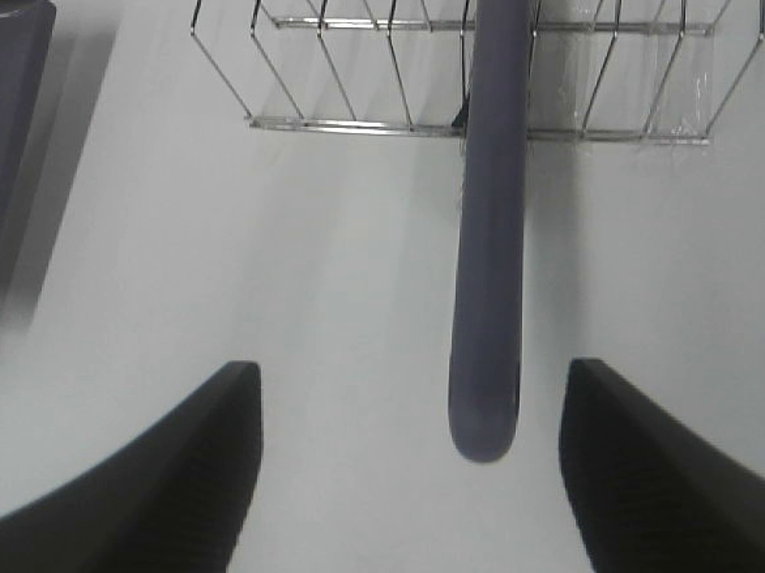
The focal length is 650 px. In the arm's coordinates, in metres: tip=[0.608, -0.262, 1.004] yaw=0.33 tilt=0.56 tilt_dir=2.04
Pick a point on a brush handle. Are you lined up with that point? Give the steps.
Brush handle: at (483, 390)
Spot straight below the gripper: (436, 376)
Error right in the image: about 0.021 m
Error up in the image: about -0.002 m
Image right, in the arm's axes = (cos(yaw), sin(yaw)) = (cos(0.33), sin(0.33)) = (0.946, 0.324)
Image up, in the arm's axes = (-sin(yaw), cos(yaw)) = (-0.324, 0.946)
Move = error right * image right + error up * image up = 0.021 * (0.946, 0.324) + (-0.002) * (-0.324, 0.946) = (0.021, 0.005) m
Goal = tip + move = (0.608, -0.262) + (0.021, 0.005) = (0.629, -0.257) m
Length of the move = sqrt(0.021^2 + 0.005^2) = 0.022 m
Lined up (within 0.02 m)? 0.022 >= 0.02, so no
